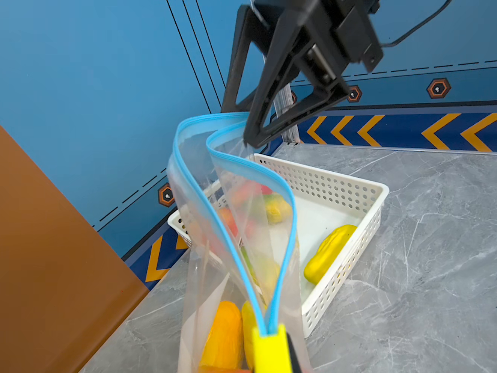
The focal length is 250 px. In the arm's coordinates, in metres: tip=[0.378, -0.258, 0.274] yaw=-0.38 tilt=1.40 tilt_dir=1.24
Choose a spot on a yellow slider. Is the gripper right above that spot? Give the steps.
Yellow slider: pixel (273, 366)
Where the gripper would land: (278, 346)
Error right in the picture: about 0.002 m
Error up in the picture: about -0.013 m
Picture right, in the arm's axes = (cos(yaw), sin(yaw)) = (cos(-0.38), sin(-0.38)) = (0.929, -0.371)
Picture up, in the arm's axes = (-sin(yaw), cos(yaw)) = (0.371, 0.929)
Move = error right * picture right + error up * picture up = 0.002 * (0.929, -0.371) + (-0.013) * (0.371, 0.929) = (-0.003, -0.013) m
Target = tip + move = (0.378, -0.258) + (-0.003, -0.013) = (0.375, -0.271) m
Length of the move = sqrt((-0.003)^2 + (-0.013)^2) = 0.013 m
Lined up (within 0.02 m)? 0.013 < 0.02, so yes
